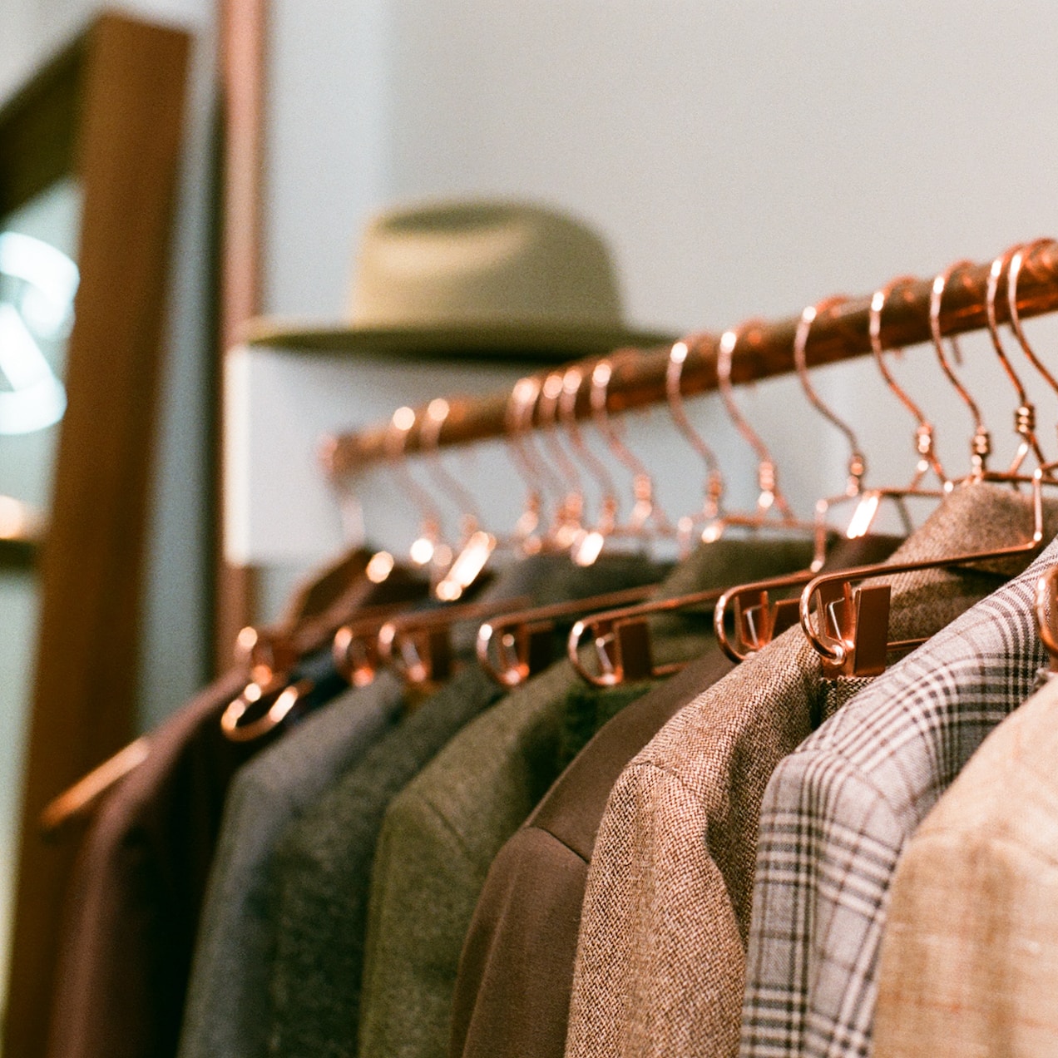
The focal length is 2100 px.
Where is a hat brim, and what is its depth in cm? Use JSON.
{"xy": [457, 341], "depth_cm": 166.6}
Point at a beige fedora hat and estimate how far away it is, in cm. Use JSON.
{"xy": [475, 286], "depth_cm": 171.2}
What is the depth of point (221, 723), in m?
1.376
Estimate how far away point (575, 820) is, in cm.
93.4
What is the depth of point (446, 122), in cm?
236.1
